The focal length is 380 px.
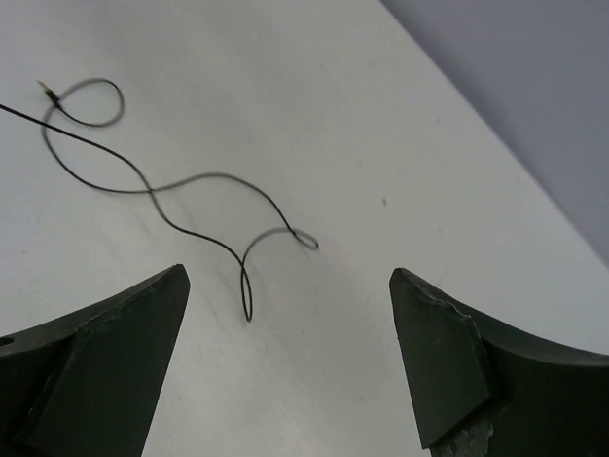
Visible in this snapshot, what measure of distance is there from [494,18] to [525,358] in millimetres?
523

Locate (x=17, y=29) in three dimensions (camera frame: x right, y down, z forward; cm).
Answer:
(-31.5, -21.8, 41.9)

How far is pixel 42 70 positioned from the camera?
40.6 cm

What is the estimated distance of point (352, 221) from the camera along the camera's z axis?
0.408m

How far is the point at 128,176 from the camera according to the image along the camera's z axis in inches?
14.96

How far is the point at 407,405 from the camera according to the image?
13.71 inches

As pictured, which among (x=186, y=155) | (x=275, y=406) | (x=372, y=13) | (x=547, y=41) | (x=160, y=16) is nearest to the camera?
(x=275, y=406)

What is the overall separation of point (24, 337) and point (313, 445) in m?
0.301

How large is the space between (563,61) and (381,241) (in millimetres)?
291

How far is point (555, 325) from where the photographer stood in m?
0.408

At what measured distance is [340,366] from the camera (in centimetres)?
35.0

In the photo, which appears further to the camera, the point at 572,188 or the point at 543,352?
the point at 572,188

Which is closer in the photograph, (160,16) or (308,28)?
(160,16)

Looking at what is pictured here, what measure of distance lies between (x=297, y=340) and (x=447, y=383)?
0.268 meters

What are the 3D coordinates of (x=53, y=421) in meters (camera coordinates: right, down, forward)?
(-0.047, 0.036, 0.069)

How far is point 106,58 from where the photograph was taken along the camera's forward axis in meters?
0.426

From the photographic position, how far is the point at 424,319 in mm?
113

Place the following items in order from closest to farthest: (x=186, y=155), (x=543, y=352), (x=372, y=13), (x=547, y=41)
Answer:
(x=543, y=352) → (x=186, y=155) → (x=547, y=41) → (x=372, y=13)

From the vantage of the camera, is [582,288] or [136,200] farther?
[582,288]

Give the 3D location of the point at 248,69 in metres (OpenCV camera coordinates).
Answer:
(-0.067, -0.190, 0.458)

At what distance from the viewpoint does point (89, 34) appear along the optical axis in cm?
43.4

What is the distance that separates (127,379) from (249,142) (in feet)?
1.144

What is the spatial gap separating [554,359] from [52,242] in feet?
1.280
